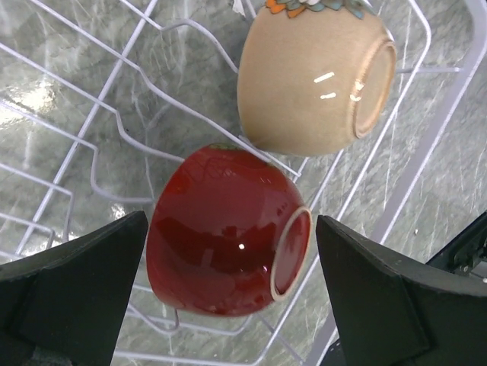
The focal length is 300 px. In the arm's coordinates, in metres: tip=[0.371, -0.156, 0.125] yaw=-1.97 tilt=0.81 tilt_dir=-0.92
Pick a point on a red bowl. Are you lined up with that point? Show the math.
Red bowl: pixel (220, 252)
Going straight down, the gripper lands at: (229, 219)
Gap right in the picture ≈ -0.005 m
Gap up in the picture ≈ -0.016 m
Picture right, in the arm's axes = (cos(yaw), sin(yaw)) = (cos(-1.97), sin(-1.97)) = (-0.389, -0.921)
Picture up, in the arm's axes = (-sin(yaw), cos(yaw)) = (0.921, -0.389)
Move = gap right × picture right + gap up × picture up = -0.005 × (-0.389, -0.921) + (-0.016) × (0.921, -0.389) = (-0.013, 0.011) m
Target = tip + move = (0.371, -0.156) + (-0.013, 0.011) = (0.358, -0.145) m
Distance to move = √((-0.013)² + 0.011²) = 0.017 m
Lined up (within 0.02 m)? 0.017 < 0.02, so yes
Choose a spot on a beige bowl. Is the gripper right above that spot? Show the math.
Beige bowl: pixel (304, 83)
Going straight down, the gripper lands at: (229, 219)
Gap right in the picture ≈ 0.045 m
Gap up in the picture ≈ 0.069 m
Picture right, in the arm's axes = (cos(yaw), sin(yaw)) = (cos(-1.97), sin(-1.97)) = (-0.389, -0.921)
Picture up, in the arm's axes = (-sin(yaw), cos(yaw)) = (0.921, -0.389)
Move = gap right × picture right + gap up × picture up = 0.045 × (-0.389, -0.921) + 0.069 × (0.921, -0.389) = (0.046, -0.068) m
Target = tip + move = (0.371, -0.156) + (0.046, -0.068) = (0.417, -0.224) m
Distance to move = √(0.046² + (-0.068)²) = 0.082 m
Lined up (within 0.02 m)? 0.082 ≥ 0.02, so no
